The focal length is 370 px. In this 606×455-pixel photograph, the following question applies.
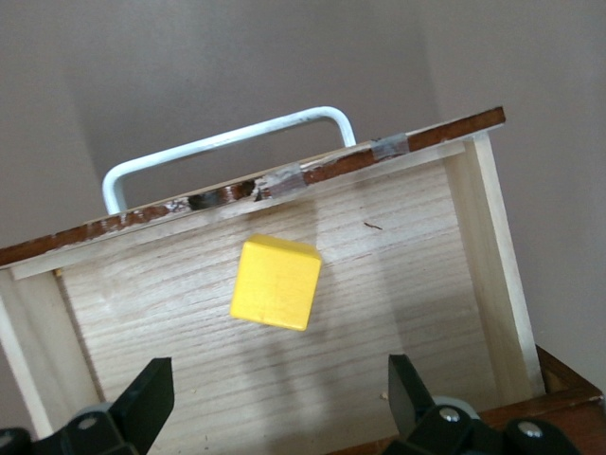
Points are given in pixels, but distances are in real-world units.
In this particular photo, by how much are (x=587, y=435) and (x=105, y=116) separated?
447 millimetres

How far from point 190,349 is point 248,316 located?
8.1cm

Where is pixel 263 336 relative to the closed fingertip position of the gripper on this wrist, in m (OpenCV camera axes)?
(-0.021, 0.023, 0.119)

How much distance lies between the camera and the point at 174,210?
0.656 ft

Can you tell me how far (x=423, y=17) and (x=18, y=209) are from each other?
1.462 feet

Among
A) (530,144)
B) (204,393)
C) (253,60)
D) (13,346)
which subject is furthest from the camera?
(530,144)

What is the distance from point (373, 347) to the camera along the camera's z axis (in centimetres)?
28.8

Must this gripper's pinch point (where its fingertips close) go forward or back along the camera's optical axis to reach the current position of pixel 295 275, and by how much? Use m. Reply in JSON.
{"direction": "forward", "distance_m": 0.067}

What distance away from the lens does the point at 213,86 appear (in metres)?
0.357

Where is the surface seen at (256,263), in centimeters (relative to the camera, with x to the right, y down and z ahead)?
(-3.1, 2.2, 22.7)

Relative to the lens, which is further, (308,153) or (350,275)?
(308,153)

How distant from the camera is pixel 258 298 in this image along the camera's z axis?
230 mm

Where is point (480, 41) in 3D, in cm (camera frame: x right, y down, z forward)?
(17.6, -18.8, 36.4)

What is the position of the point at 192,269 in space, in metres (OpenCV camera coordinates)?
(-0.084, 0.030, 0.274)

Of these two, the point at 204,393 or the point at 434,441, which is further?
the point at 204,393

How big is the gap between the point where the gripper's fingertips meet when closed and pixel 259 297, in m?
0.070

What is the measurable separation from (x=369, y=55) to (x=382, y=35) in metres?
0.022

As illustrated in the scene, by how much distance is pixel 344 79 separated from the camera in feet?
1.196

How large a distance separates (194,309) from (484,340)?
22.9 centimetres

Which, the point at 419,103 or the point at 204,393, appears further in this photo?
the point at 419,103

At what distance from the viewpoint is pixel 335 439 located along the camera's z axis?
29.4 centimetres

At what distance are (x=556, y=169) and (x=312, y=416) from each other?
353 mm

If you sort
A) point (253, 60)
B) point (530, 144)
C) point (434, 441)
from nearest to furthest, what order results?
point (434, 441) < point (253, 60) < point (530, 144)

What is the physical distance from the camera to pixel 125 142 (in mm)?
360

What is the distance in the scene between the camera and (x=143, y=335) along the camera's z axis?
0.909 feet

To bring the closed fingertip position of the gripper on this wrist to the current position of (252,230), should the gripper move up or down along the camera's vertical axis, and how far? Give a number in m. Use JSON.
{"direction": "up", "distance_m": 0.058}

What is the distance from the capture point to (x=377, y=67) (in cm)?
36.4
